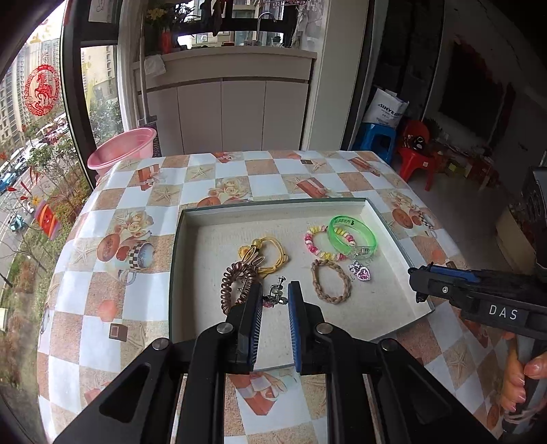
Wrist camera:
How far from the camera would you say the surface at (381,253) is? 29.0 cm
How far from the camera would you say the surface at (345,292) is? 23.5 cm
How far from the camera would you say the surface at (101,292) is? 19.4 cm
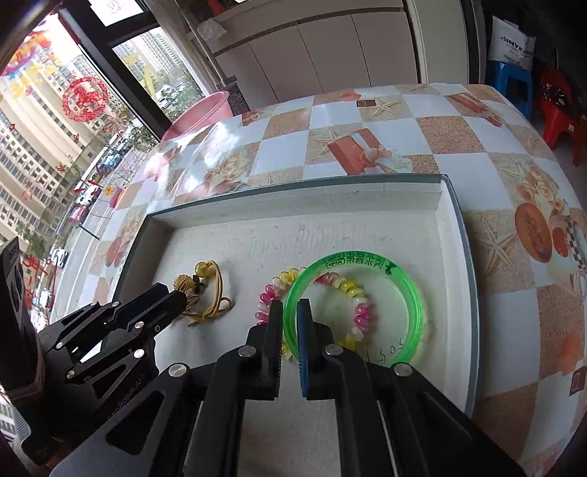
How far from the camera would you say the surface at (248,123) is? 31.2 cm
How far from the camera would you say the surface at (241,222) is? 20.1 cm
How far from the camera would you say the surface at (320,331) is? 9.7 cm
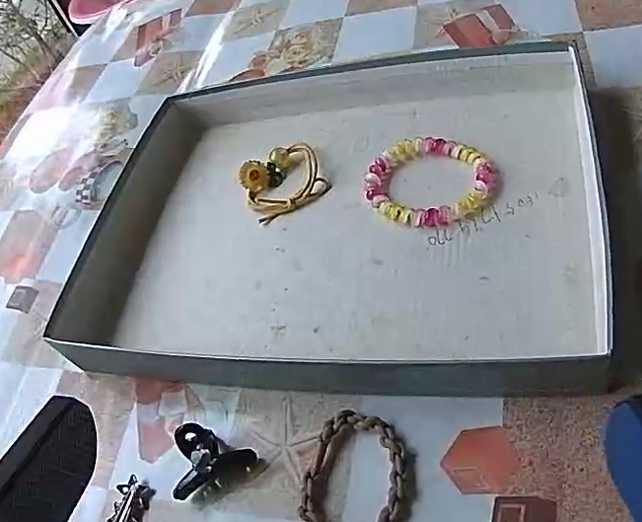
How far from the camera would you say the surface at (573,91) is? 33.8 cm
How far from the camera would you say the surface at (627,212) is? 28.5 cm
How far from the camera would you say the surface at (566,352) is? 25.1 cm
